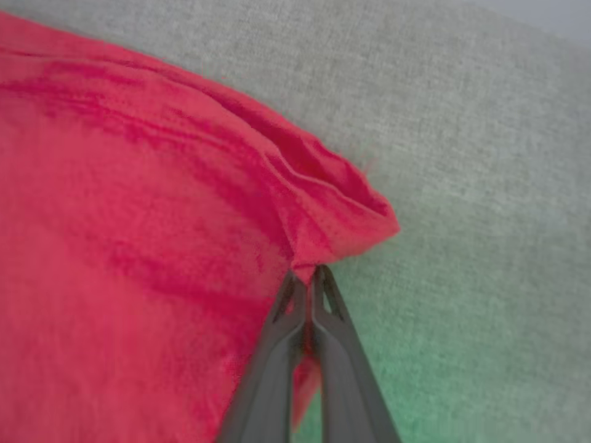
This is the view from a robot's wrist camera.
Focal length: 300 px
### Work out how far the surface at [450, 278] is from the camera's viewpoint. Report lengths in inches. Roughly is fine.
About 5 inches.

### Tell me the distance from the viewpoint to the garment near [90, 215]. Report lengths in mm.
About 115 millimetres.

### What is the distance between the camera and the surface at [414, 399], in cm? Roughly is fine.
About 12 centimetres.

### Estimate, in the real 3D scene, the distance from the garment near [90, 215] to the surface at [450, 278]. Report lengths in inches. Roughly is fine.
About 6 inches.

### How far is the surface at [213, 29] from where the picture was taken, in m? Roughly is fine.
About 0.13 metres.

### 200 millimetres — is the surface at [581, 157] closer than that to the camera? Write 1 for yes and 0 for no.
1

